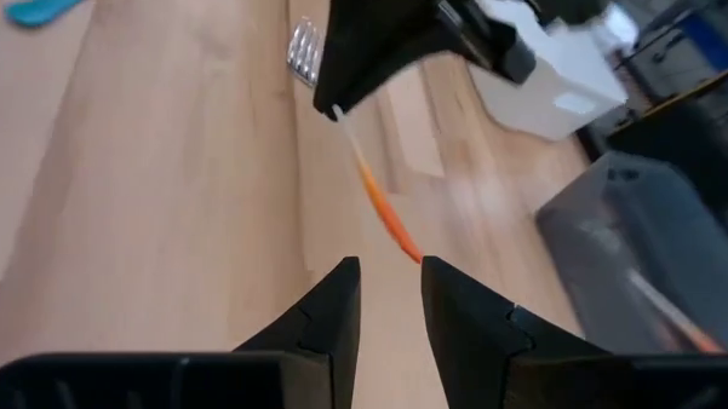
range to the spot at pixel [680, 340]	0.338 meters.
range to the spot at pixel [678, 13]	3.627 meters.
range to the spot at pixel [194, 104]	0.255 meters.
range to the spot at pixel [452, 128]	0.385 meters.
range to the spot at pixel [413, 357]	0.239 meters.
